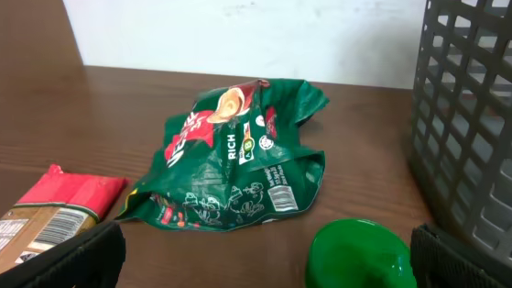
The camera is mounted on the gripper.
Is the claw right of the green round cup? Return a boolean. False
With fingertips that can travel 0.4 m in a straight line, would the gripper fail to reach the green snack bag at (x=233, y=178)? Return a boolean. False
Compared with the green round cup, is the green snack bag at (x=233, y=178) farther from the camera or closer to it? Farther.
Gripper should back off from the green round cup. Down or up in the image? Up.
